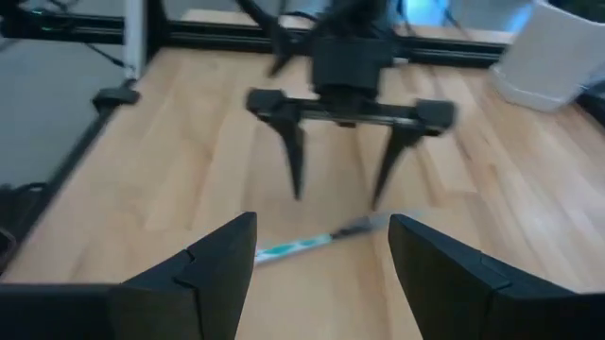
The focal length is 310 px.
Q1. Judging by depth only, is the surface at (x=27, y=322) nearer to the viewer than the knife seen at (x=321, y=239)? Answer yes or no.
A1. Yes.

Q2. Compute the depth of the surface at (x=87, y=246) in camera coordinates. Tell me briefly.
A2. 11.3 inches or so.

Q3. Checking: how far is the knife seen at (x=321, y=239) from the surface at (x=154, y=65)? Tell me briefly.
A3. About 16.5 inches, straight-line.

